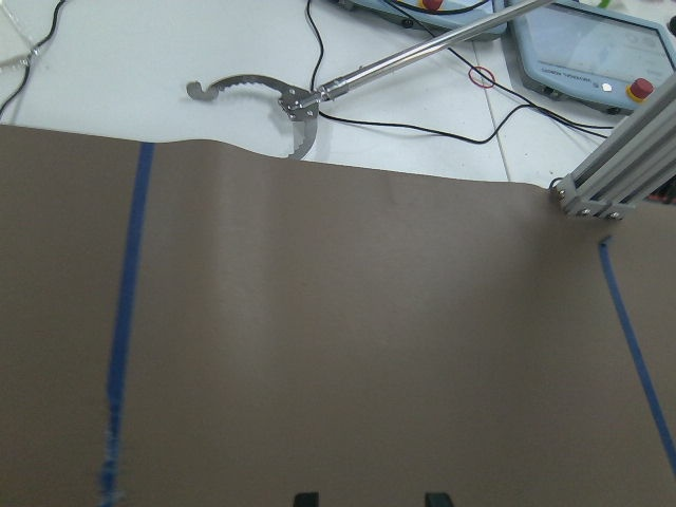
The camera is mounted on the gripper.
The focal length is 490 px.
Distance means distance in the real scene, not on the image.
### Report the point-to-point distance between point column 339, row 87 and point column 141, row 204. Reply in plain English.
Estimated: 30.4 cm.

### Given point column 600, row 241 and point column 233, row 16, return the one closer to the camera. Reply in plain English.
Point column 600, row 241 is closer.

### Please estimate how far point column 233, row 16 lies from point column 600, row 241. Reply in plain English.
Somewhere around 53.4 cm.

